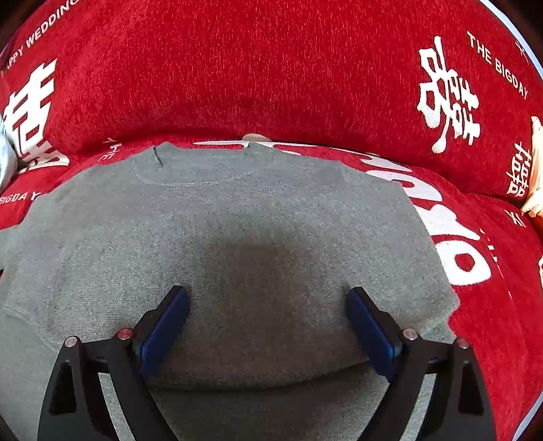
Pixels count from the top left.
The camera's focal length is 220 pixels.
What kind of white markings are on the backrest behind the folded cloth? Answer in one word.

Writing

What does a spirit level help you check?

Whether a surface is level

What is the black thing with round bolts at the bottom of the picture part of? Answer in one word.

Gripper

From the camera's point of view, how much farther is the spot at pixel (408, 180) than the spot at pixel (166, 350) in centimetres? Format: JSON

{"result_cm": 19.2}

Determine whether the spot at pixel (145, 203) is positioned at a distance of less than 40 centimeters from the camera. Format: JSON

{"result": true}

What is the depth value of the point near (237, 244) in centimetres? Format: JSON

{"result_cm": 14.2}

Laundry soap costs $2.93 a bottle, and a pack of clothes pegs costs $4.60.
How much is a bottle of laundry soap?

A bottle of laundry soap costs $2.93.

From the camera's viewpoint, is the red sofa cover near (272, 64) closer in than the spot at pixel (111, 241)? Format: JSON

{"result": false}

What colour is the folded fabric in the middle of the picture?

Dark grey

